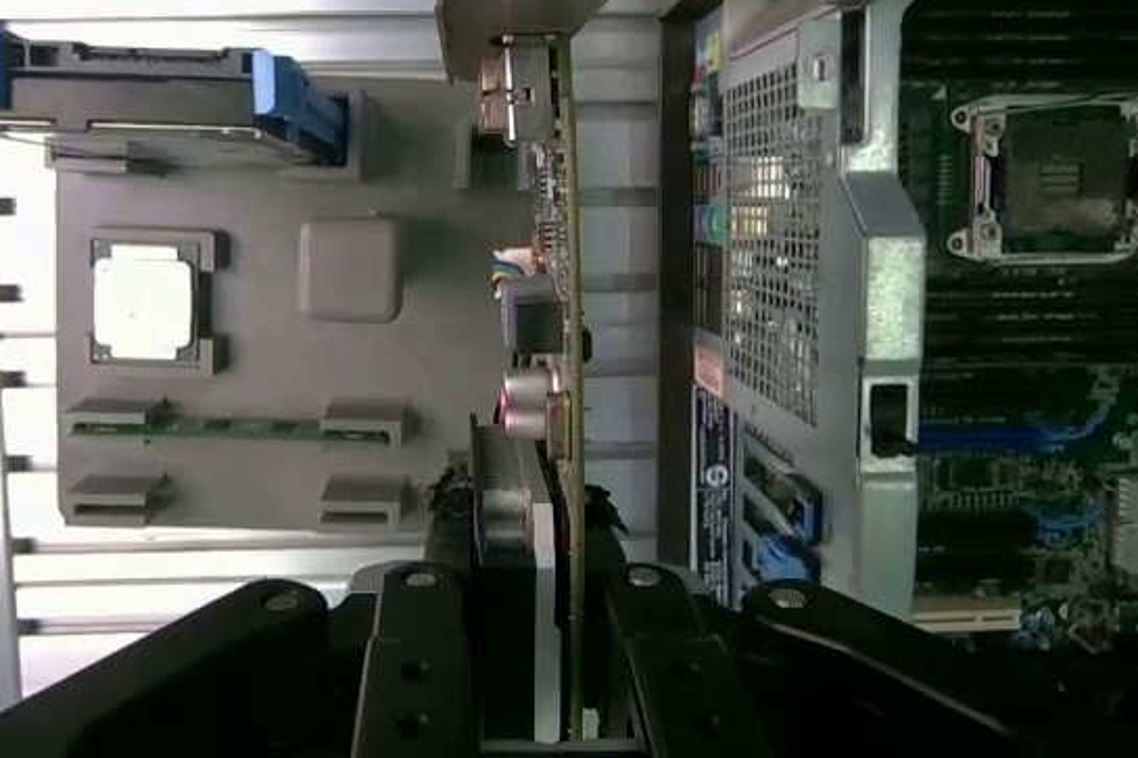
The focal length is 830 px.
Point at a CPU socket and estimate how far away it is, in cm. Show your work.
Position in the image: (1061, 161)
Endpoints: (1050, 95), (1050, 264)
Size in pixels = 264 - 95 = 169 px
True size ≈ 7.5 cm
Depth = focal length × true size / size in pixels = 830 × 7.5 / 169 = 36.8 cm
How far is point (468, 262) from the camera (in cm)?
37.5
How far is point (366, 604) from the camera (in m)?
0.107
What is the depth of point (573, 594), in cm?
11.7
